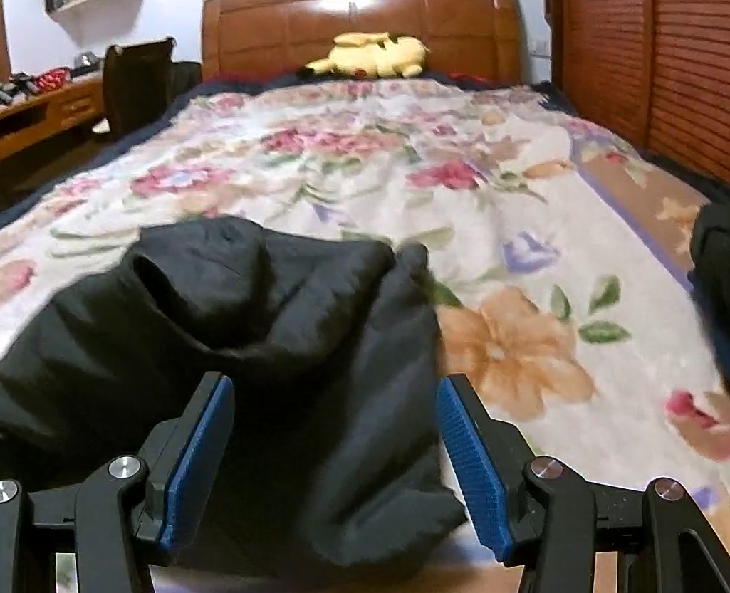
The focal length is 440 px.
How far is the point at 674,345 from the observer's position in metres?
0.312

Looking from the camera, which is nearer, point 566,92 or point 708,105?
point 708,105

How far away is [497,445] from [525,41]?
2119 millimetres

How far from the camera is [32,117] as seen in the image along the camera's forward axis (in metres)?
1.280

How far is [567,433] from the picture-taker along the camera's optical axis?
26.0cm

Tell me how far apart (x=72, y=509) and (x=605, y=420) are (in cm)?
29.7

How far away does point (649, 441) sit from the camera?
0.783 feet

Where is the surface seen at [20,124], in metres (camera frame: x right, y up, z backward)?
(-1.305, 0.620, -1.234)

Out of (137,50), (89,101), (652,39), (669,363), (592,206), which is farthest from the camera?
(89,101)

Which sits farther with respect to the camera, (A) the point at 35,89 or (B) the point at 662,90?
(A) the point at 35,89

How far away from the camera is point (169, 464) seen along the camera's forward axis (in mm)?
76

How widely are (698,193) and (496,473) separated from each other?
63.5 centimetres

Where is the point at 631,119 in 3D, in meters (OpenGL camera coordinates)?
(0.681, 0.422, -0.923)

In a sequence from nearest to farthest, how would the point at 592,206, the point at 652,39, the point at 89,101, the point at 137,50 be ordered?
the point at 592,206, the point at 652,39, the point at 137,50, the point at 89,101

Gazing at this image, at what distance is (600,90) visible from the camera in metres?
1.078

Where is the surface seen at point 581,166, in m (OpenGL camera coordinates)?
(0.362, 0.205, -0.660)

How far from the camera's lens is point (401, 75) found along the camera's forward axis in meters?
1.573

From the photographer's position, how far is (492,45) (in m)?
1.675

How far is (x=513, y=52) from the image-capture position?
1.684 metres

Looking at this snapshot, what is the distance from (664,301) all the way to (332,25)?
71.23 inches

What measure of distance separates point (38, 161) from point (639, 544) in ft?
6.350

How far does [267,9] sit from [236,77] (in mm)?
351

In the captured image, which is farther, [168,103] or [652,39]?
[168,103]
